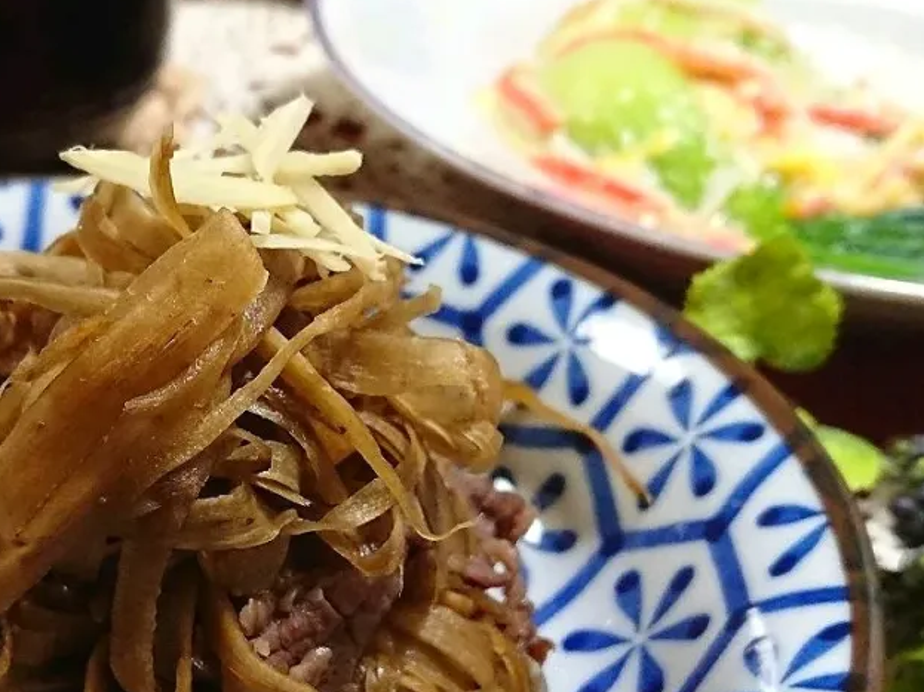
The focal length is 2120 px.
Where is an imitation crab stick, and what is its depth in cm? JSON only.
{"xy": [596, 185], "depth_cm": 50.6}
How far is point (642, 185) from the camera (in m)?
0.507
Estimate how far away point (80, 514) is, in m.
0.324
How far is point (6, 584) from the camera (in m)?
0.325
